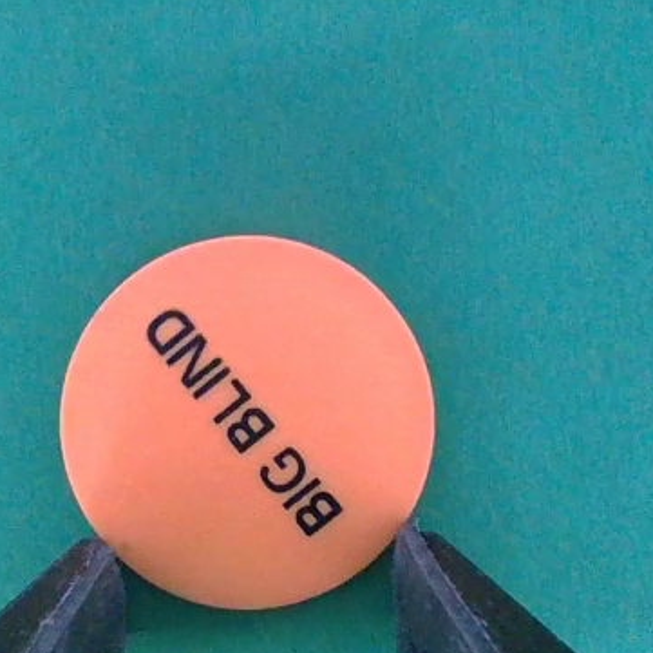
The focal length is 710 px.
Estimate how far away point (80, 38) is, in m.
0.093
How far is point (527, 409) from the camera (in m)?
0.094
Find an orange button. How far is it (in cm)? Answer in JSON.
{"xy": [246, 400], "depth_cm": 8.7}
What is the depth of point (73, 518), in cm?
9.5
